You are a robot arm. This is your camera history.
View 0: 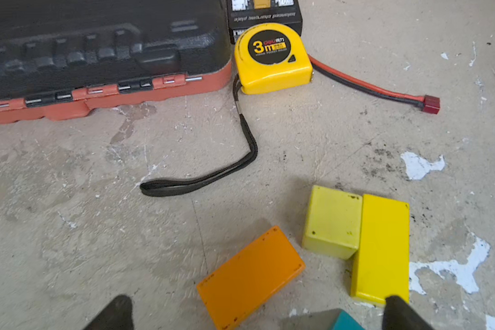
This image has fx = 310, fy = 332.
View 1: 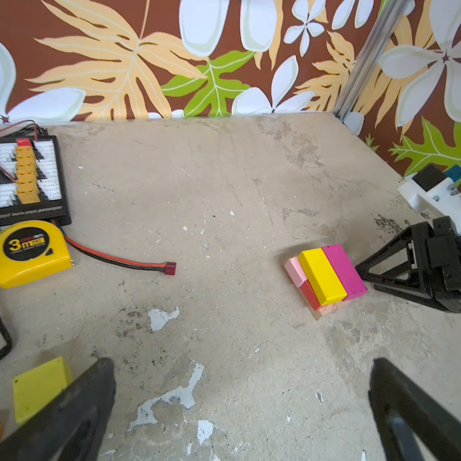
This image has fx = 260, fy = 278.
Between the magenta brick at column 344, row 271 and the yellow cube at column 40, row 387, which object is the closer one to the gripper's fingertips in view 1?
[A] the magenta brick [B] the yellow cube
B
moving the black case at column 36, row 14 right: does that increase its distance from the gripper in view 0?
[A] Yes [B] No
B
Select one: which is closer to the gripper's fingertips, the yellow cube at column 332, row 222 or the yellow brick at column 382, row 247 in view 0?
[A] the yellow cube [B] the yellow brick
A
